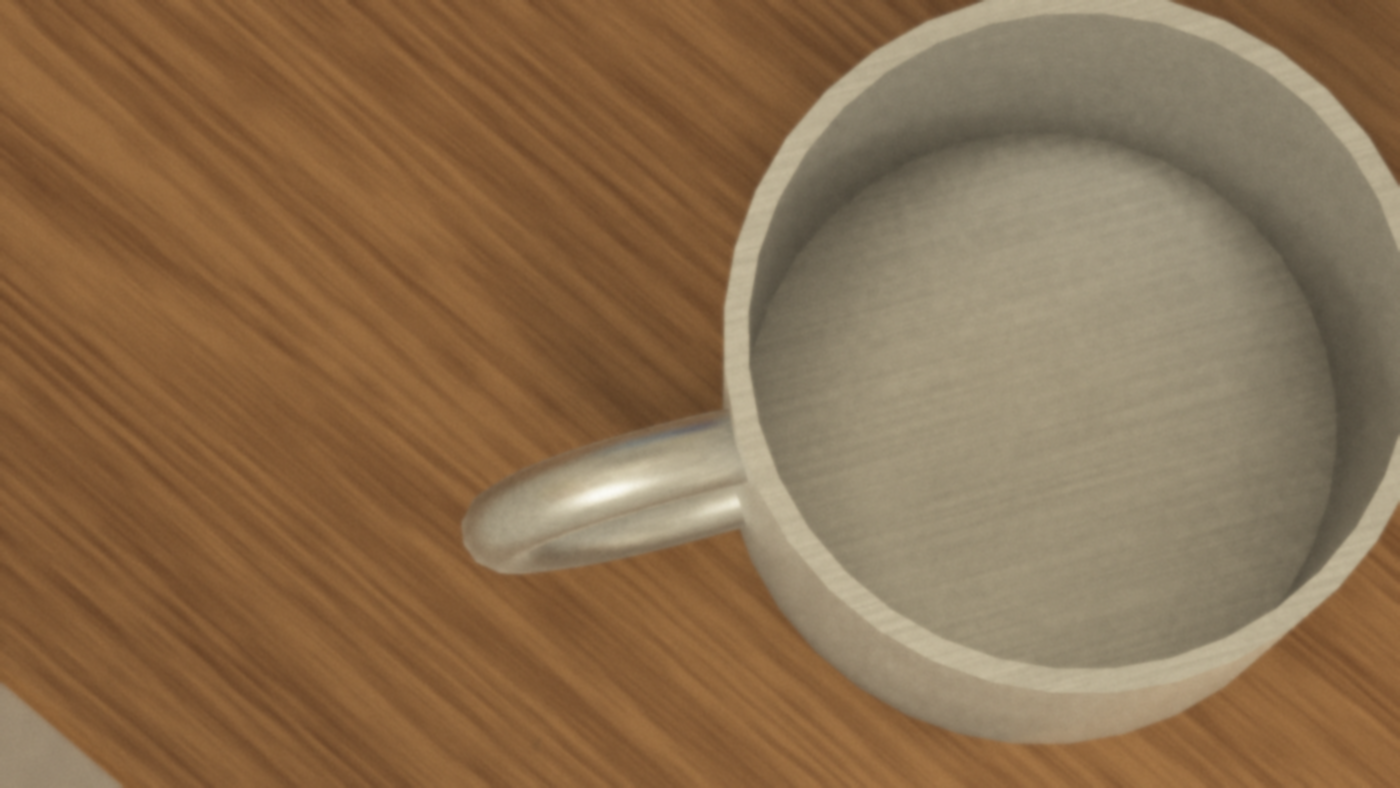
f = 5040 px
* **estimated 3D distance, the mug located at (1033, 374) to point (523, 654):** 3 inches
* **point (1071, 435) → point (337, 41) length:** 5 inches
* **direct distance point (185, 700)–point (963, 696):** 5 inches
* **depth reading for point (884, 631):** 24 inches
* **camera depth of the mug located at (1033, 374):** 28 inches
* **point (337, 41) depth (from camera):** 28 inches
